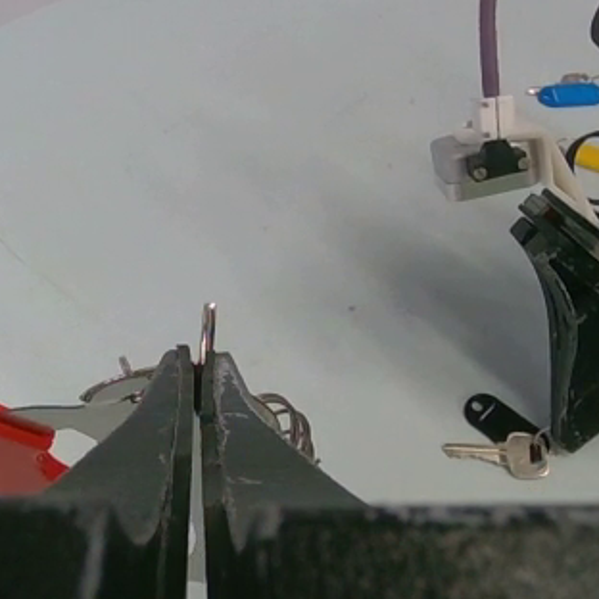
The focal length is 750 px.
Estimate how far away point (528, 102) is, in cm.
58.3
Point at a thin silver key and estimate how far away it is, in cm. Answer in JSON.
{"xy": [527, 459], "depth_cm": 39.8}
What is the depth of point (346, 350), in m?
0.456
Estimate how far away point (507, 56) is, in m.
0.621
